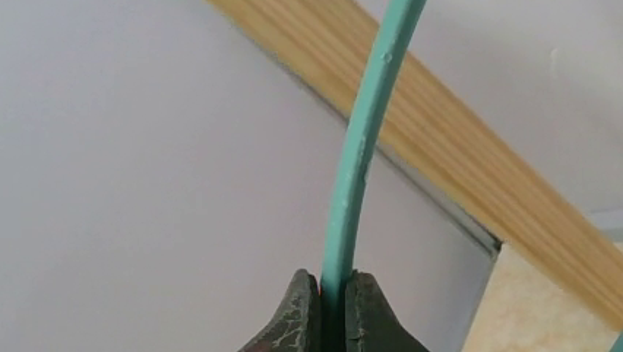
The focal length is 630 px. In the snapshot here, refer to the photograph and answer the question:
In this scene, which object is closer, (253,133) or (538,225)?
(538,225)

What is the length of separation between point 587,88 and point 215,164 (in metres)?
0.378

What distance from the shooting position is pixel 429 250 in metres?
0.822

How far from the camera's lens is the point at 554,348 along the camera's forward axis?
2.201 ft

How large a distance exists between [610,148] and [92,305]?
0.534 meters

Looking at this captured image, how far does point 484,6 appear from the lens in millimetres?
560

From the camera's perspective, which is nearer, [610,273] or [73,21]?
[610,273]

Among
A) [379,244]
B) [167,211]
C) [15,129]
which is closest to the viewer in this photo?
[15,129]

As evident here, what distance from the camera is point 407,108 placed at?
1.099 feet

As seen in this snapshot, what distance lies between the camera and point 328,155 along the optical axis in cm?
74.9

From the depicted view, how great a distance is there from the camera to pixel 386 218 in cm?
78.8

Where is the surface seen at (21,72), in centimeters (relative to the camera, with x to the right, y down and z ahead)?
(-25.4, -9.1, 57.8)

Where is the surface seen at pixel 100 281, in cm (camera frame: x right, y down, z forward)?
(-19.3, 9.7, 59.5)

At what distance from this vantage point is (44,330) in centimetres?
56.6

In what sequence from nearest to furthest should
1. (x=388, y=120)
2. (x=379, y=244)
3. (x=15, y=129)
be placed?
(x=388, y=120), (x=15, y=129), (x=379, y=244)

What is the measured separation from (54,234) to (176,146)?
0.142 metres

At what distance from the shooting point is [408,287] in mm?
797

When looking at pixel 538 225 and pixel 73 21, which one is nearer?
pixel 538 225

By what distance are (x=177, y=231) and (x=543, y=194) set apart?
1.234ft

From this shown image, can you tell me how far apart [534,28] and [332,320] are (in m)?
0.512

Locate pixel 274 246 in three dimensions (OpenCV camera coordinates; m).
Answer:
(-0.039, 0.077, 0.698)

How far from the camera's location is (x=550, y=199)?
1.301ft

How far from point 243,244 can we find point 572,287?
1.186ft
